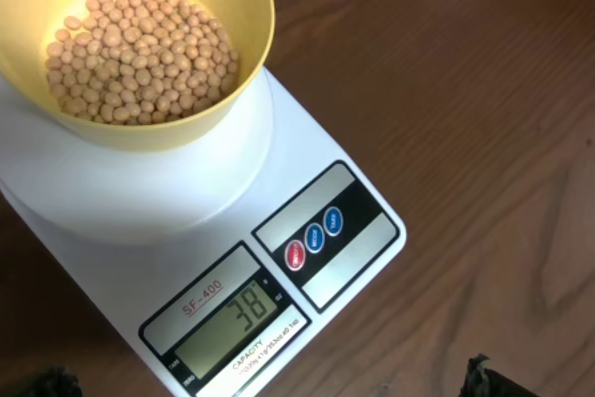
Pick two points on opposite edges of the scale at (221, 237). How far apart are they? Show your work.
Physical size ≈ 15.0 cm
Edge pixels: (72, 277), (282, 87)
Size in pixels = √((282 − 72)² + (277 − 87)²) = 283 px
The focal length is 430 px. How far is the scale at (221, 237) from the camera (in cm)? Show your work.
Distance = focal length × physical size ÷ size in pixels = 430 × 15.0 ÷ 283 = 22.8 cm
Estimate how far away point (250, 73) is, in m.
0.177
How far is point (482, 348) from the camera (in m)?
0.247
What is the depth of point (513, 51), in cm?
31.3
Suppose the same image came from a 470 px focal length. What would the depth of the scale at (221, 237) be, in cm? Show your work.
Distance = focal length × physical size ÷ size in pixels = 470 × 15.0 ÷ 283 = 24.9 cm
